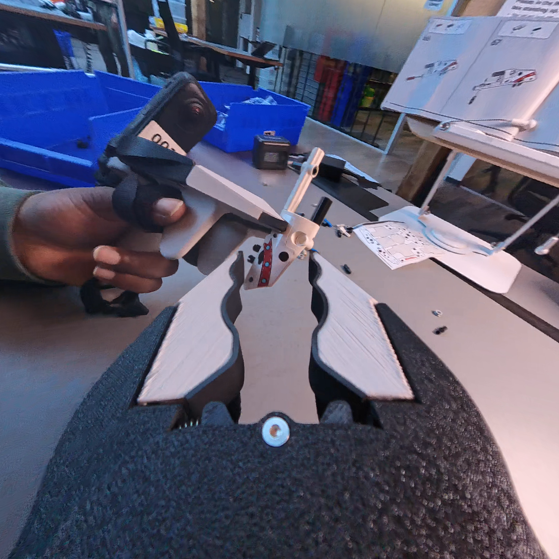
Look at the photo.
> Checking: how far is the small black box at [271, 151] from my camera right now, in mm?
Its depth is about 513 mm.
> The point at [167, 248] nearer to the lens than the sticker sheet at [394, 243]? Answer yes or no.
yes
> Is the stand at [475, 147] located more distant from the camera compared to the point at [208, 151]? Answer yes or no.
no
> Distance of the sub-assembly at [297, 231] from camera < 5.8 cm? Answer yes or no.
no
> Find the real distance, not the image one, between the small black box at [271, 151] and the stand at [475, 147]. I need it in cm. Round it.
roughly 35 cm
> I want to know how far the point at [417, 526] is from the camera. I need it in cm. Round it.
About 4 cm.
